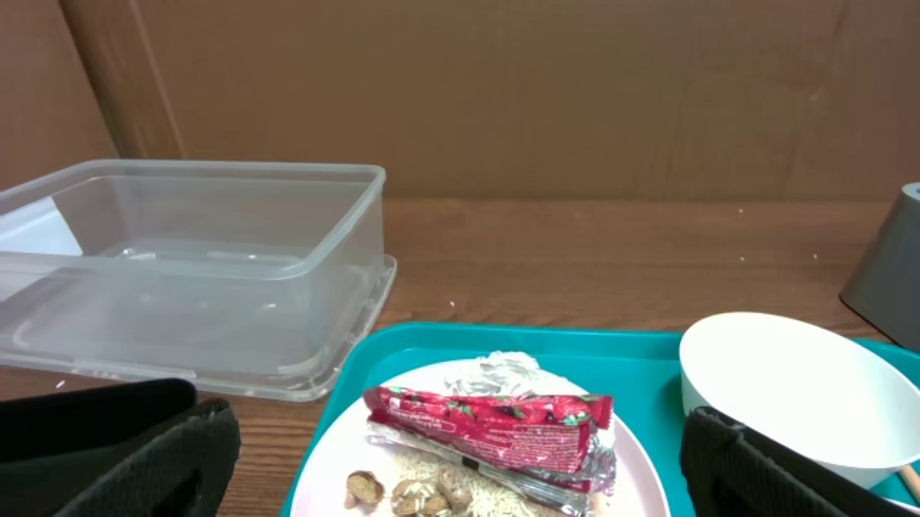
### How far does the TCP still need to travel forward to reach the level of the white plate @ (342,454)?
119 mm.

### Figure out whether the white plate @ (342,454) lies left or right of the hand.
Left.

